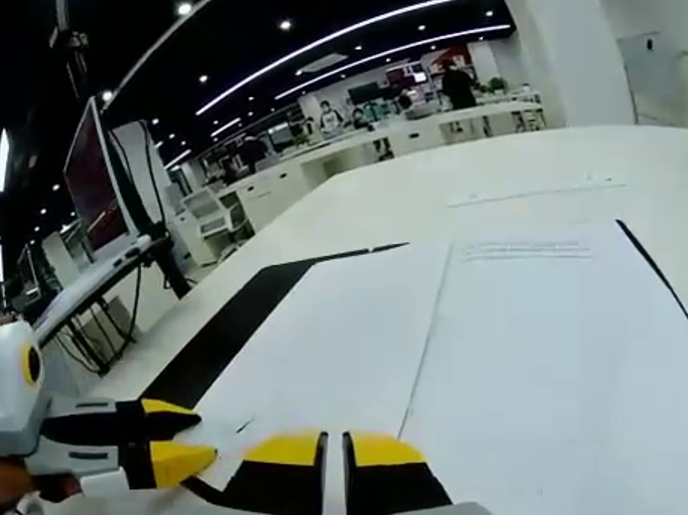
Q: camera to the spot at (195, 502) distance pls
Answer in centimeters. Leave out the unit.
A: 13.7
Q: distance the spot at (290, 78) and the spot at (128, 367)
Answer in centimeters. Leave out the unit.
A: 614.6
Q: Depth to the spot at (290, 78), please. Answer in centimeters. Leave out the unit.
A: 528.9
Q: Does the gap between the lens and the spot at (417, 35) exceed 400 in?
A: no
